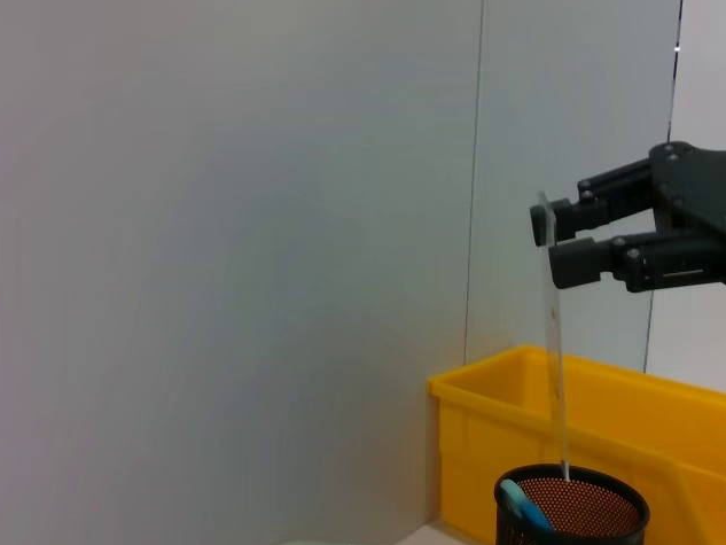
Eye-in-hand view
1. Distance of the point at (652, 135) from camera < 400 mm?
no
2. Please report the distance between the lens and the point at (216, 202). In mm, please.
about 363 mm
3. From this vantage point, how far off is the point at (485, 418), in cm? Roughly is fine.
about 50 cm
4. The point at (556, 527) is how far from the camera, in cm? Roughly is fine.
about 43 cm
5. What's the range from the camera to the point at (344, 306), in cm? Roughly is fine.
about 45 cm
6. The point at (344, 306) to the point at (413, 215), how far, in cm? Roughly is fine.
about 9 cm
